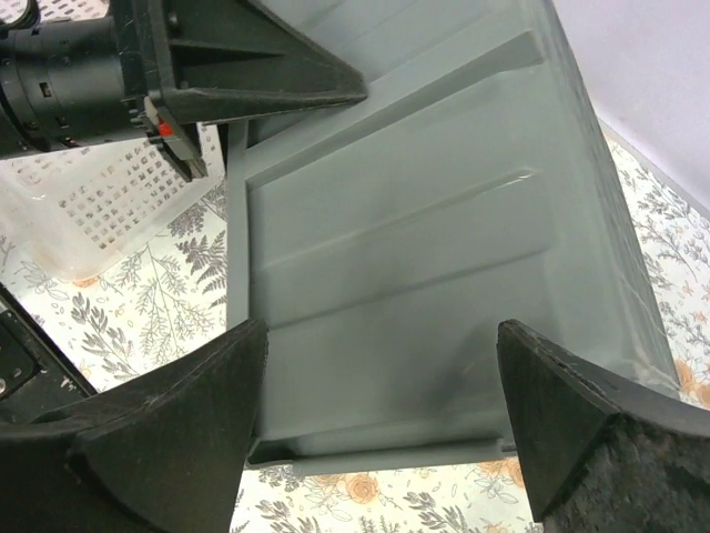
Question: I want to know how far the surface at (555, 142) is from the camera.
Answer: 17.1 cm

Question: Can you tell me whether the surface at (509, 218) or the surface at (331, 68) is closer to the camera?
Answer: The surface at (509, 218)

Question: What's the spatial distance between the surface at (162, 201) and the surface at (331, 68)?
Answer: 38.5 cm

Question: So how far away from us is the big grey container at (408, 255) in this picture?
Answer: 19.1 cm

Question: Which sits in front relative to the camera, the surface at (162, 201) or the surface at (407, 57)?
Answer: The surface at (407, 57)

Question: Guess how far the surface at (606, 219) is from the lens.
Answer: 15.8 cm

